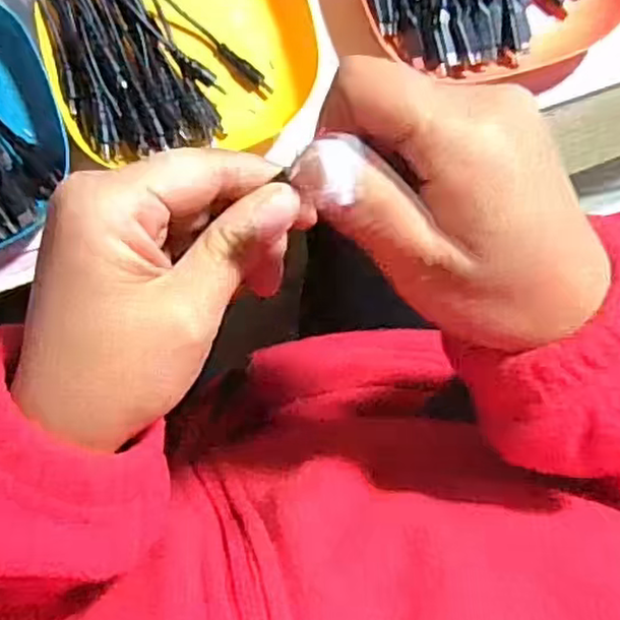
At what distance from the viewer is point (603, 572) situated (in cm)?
23.8

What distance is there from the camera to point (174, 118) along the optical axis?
0.352 meters

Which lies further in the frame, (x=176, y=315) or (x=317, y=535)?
(x=317, y=535)

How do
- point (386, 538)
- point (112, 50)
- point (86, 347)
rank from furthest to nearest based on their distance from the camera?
point (112, 50) > point (386, 538) > point (86, 347)

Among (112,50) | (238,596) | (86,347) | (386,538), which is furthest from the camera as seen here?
(112,50)

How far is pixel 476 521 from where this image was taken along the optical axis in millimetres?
269

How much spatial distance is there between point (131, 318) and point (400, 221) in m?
0.085

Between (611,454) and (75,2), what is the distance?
0.317 meters

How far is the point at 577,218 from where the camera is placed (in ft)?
0.812

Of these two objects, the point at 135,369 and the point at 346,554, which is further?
the point at 346,554

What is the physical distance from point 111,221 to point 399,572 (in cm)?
15.3

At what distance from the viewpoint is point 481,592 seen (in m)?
0.238

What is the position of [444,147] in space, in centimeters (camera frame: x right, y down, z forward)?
(3.8, -4.7, 21.0)

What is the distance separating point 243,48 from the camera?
383mm

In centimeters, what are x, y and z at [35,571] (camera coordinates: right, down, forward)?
(-8.0, 7.6, 19.6)

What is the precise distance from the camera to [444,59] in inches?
14.73

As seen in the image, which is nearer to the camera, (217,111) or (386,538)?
(386,538)

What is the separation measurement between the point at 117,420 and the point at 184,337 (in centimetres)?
3.2

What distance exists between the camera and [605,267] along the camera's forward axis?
0.245m

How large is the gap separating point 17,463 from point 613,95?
0.942m

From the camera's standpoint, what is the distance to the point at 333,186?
195mm

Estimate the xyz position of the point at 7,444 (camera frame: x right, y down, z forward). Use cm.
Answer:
(-9.1, 4.1, 20.1)

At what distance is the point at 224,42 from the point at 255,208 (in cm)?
19.2
